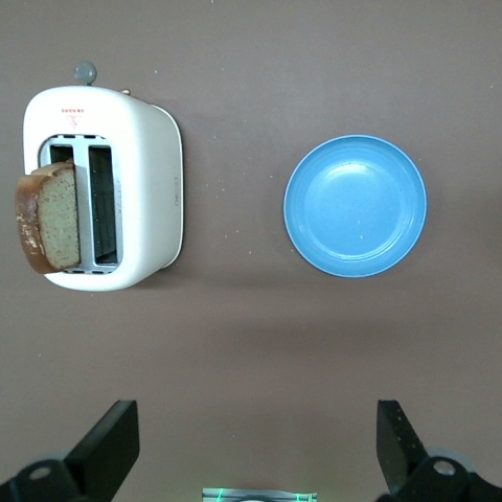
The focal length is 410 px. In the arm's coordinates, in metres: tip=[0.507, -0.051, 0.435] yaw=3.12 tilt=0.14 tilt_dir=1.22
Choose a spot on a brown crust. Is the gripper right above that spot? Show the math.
Brown crust: at (28, 187)
Going straight down, the gripper lands at: (290, 234)
Offset right in the image: about -0.234 m
Offset up in the image: about 0.081 m
Image right, in the arm's axes = (cos(yaw), sin(yaw)) = (cos(3.12), sin(3.12)) = (-1.000, 0.022)
Image up, in the arm's axes = (-sin(yaw), cos(yaw)) = (-0.022, -1.000)
Move = offset right * image right + offset up * image up = -0.234 * (-1.000, 0.022) + 0.081 * (-0.022, -1.000) = (0.232, -0.086) m
Target = tip + move = (0.507, -0.051) + (0.232, -0.086) = (0.739, -0.137) m
Length of the move = sqrt(0.232^2 + (-0.086)^2) = 0.247 m
Lined up (within 0.02 m)? 0.247 >= 0.02, so no
